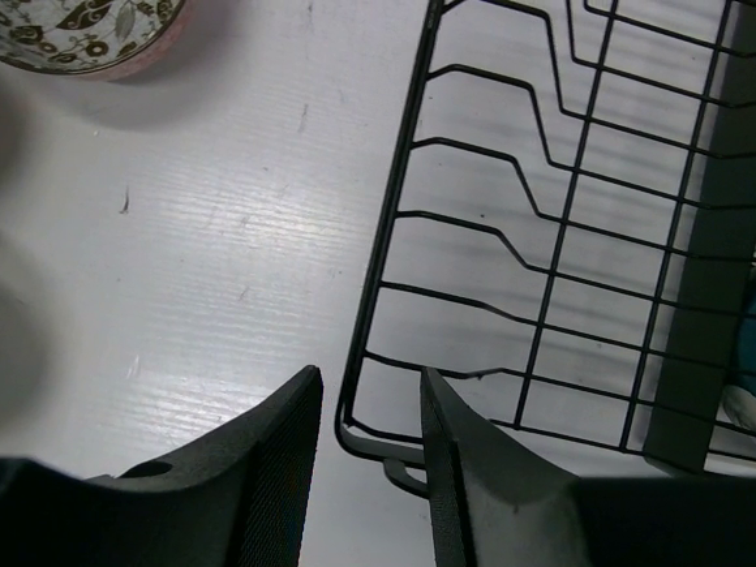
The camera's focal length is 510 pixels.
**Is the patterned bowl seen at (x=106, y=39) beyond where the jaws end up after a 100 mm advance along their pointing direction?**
Yes

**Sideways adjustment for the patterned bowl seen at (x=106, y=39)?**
142 mm to the left

